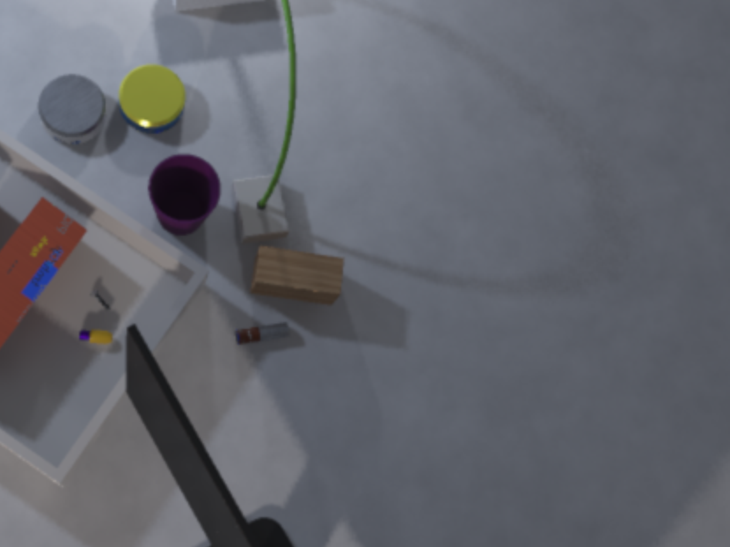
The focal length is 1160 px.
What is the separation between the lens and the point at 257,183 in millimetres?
1453

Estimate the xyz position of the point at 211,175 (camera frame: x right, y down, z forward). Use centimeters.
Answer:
(-18.2, -11.8, 137.9)

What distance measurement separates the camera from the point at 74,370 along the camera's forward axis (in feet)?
4.53

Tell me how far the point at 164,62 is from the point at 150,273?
0.29 metres

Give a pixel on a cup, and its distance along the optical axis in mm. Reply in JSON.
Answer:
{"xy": [183, 192], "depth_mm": 1459}

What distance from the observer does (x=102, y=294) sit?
140.9 cm

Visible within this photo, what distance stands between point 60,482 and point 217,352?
0.831ft

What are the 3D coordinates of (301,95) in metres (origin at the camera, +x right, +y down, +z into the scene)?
(-0.083, -0.233, 1.526)

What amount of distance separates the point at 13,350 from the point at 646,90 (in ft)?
2.98

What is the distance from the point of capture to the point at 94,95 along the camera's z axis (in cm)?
143.3

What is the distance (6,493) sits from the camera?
1.33 meters

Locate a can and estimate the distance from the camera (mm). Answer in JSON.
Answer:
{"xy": [73, 109], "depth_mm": 1423}

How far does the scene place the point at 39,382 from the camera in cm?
136.8

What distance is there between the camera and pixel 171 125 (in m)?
1.47

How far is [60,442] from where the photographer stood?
4.453 ft

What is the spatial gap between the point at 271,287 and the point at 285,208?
0.418 feet
